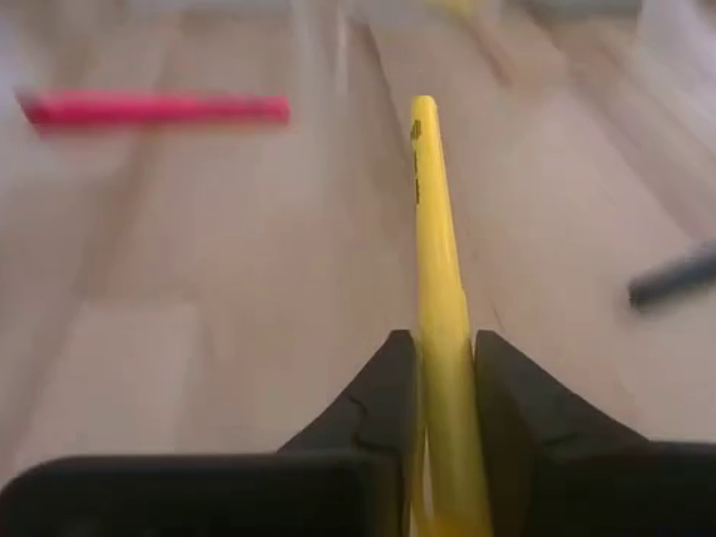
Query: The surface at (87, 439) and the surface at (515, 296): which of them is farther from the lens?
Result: The surface at (515, 296) is further away.
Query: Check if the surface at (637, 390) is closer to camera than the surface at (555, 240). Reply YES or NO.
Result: YES
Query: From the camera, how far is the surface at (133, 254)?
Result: About 19.6 cm from the camera.
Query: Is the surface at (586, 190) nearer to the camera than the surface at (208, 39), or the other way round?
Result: That's the surface at (586, 190).
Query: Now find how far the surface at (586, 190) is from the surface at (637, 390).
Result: Around 10.9 cm.
